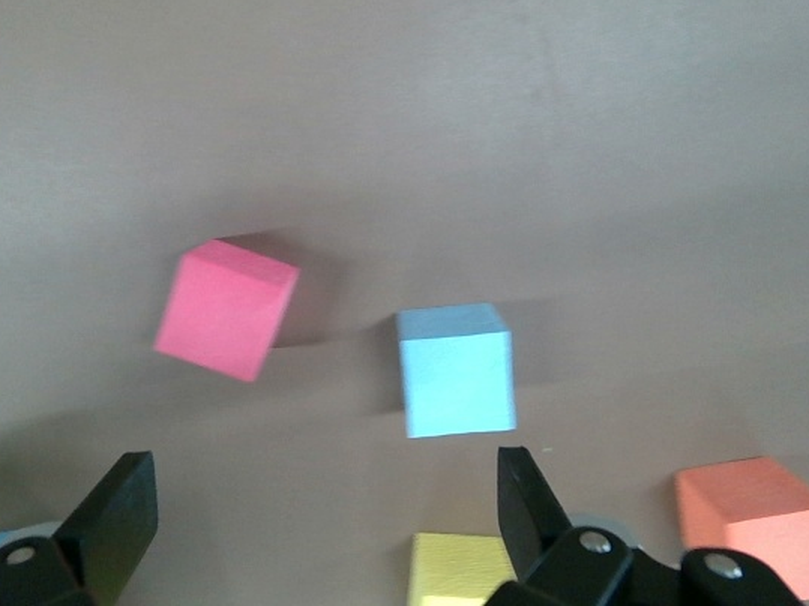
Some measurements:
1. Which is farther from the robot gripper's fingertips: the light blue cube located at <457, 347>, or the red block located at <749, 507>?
the red block
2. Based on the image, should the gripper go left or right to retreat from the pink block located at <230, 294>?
right
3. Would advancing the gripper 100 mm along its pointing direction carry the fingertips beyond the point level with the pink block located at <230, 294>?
no
